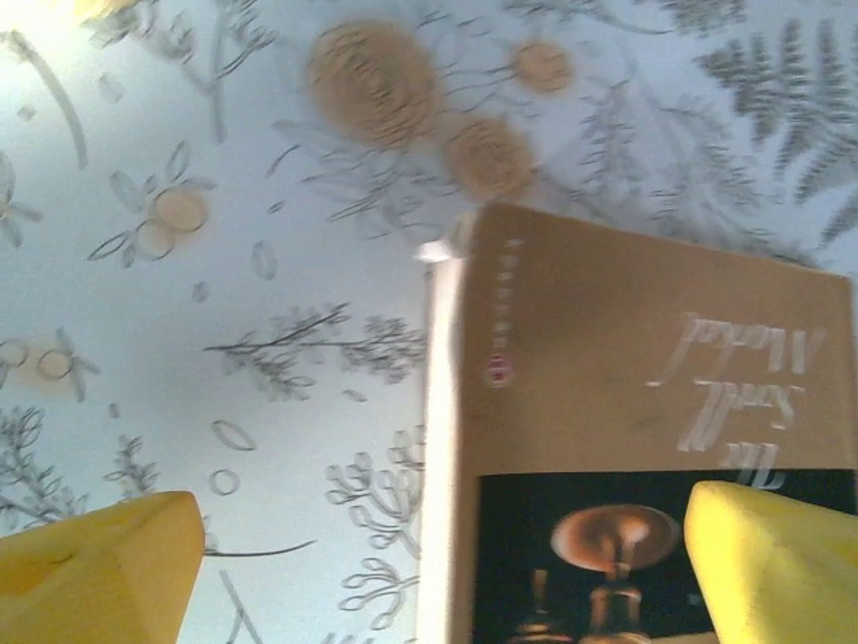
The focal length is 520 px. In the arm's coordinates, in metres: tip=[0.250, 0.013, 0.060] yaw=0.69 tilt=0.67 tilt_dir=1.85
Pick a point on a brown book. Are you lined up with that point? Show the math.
Brown book: pixel (630, 364)
Spot straight below the gripper: (388, 479)
Error right in the picture ≈ 0.062 m
Error up in the picture ≈ 0.029 m
Picture right, in the arm's axes = (cos(yaw), sin(yaw)) = (cos(0.69), sin(0.69)) = (0.771, 0.637)
Picture up, in the arm's axes = (-sin(yaw), cos(yaw)) = (-0.637, 0.771)
Move = error right × picture right + error up × picture up = 0.062 × (0.771, 0.637) + 0.029 × (-0.637, 0.771) = (0.029, 0.062) m
Target = tip + move = (0.250, 0.013) + (0.029, 0.062) = (0.279, 0.075) m
Distance to move = √(0.029² + 0.062²) = 0.068 m
Lined up (within 0.02 m)? 0.068 ≥ 0.02, so no
